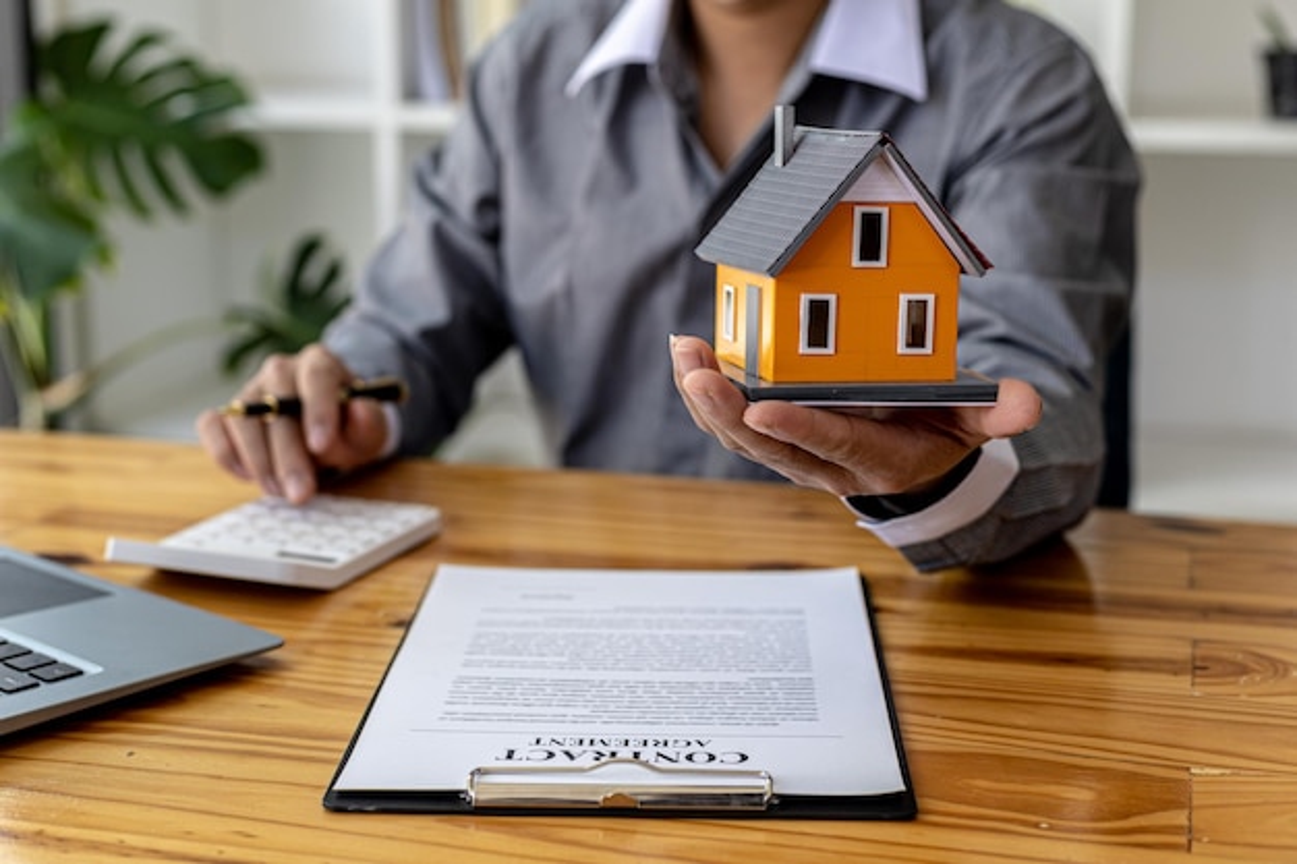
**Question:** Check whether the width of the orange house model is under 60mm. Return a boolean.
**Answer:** False

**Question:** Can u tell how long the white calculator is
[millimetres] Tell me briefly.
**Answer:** At its longest, the white calculator measures roughly 172mm.

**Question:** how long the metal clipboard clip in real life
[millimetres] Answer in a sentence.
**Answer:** The overall length of the metal clipboard clip works out to 119mm.

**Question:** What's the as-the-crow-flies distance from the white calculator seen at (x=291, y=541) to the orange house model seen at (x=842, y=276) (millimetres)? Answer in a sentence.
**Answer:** From the white calculator seen at (x=291, y=541) to the orange house model seen at (x=842, y=276) it is 357mm.

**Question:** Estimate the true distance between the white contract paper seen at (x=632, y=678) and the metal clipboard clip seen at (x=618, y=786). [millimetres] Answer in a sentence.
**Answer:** The distance separating the white contract paper seen at (x=632, y=678) and the metal clipboard clip seen at (x=618, y=786) is roughly 115mm.

